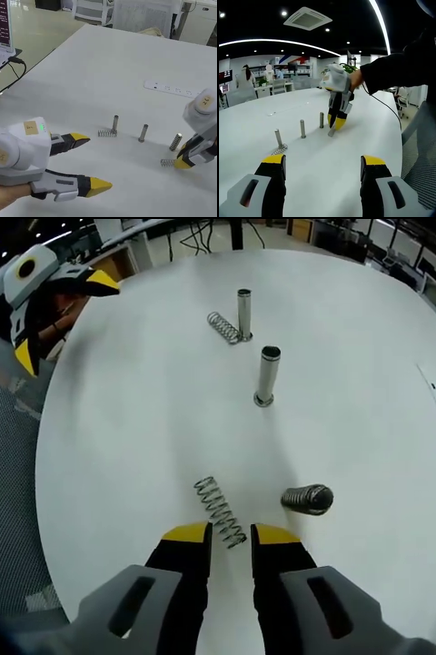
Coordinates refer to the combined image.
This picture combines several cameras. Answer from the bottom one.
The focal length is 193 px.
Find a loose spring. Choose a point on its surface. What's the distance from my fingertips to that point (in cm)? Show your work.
Where the fingertips would meet: pixel (233, 529), depth ≈ 12.5 cm
Loose spring: pixel (215, 506), depth ≈ 13.4 cm
Ahead = object depth - fingertip depth = 13.4 - 12.5 = 0.9 cm
Right of the fingertips ≈ -1.3 cm
Down from the fingertips ≈ -1.5 cm
Distance = sqrt(ahead^2 + right^2 + down^2) = sqrt(0.9^2 + (-1.3)^2 + (-1.5)^2) = 2.2 cm
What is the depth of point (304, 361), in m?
0.17
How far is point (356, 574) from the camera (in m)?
0.10
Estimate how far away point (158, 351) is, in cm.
18.6
